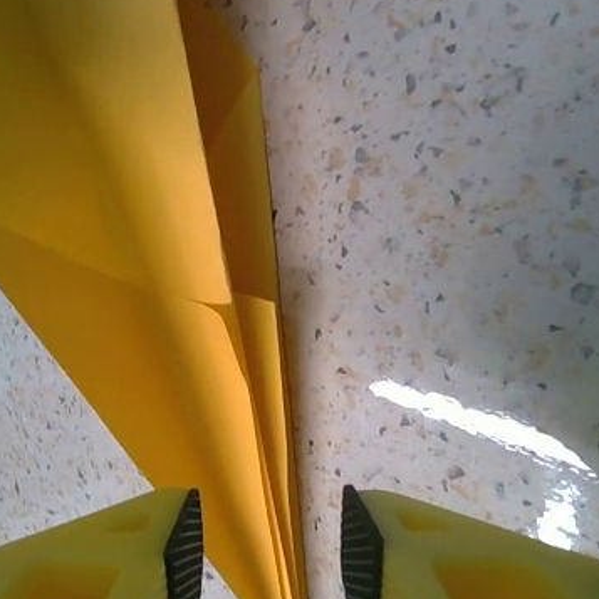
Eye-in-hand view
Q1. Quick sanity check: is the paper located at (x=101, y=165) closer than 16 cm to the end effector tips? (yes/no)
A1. Yes.

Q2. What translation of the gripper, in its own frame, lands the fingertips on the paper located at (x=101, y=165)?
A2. Left: 3.9 cm, up: 2.9 cm, forward: 7.8 cm.

